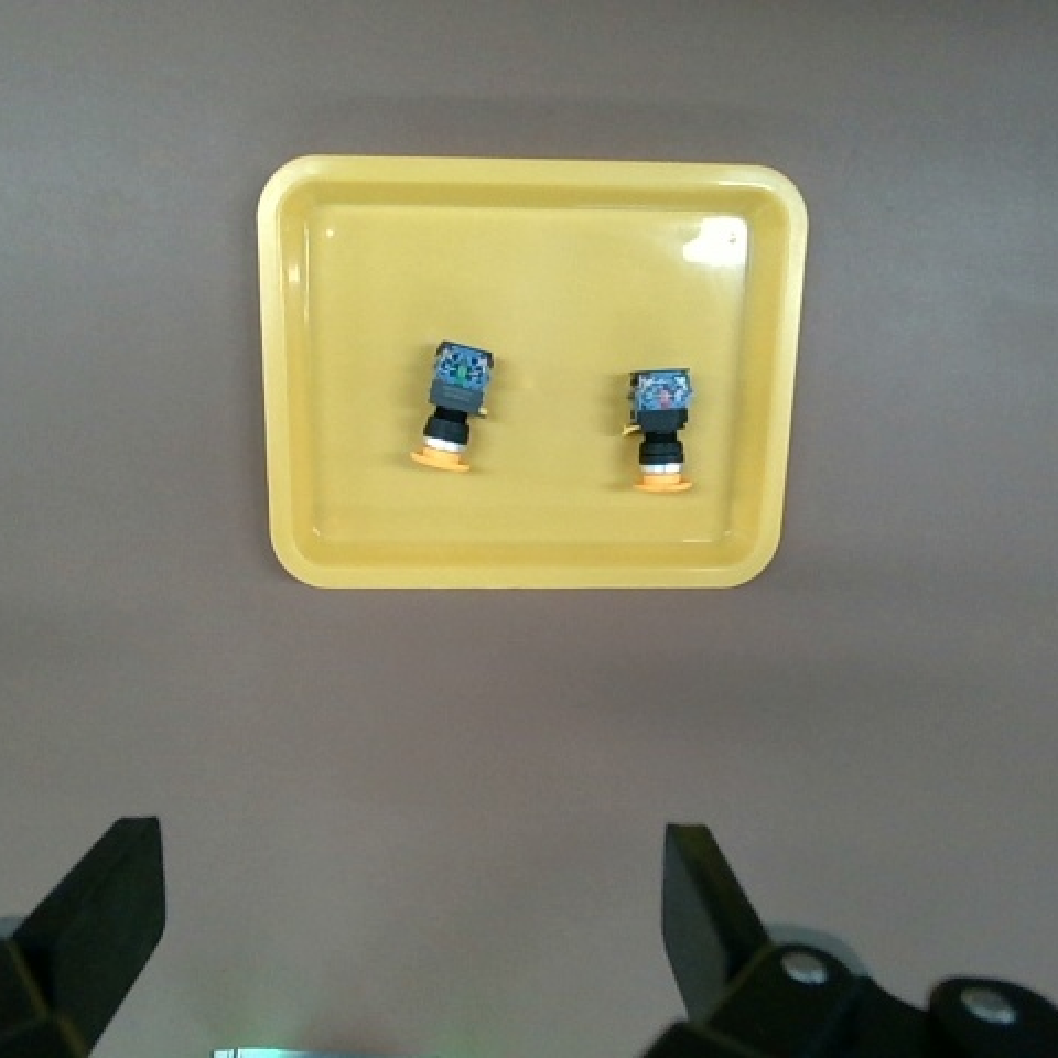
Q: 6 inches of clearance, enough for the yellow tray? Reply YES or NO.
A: NO
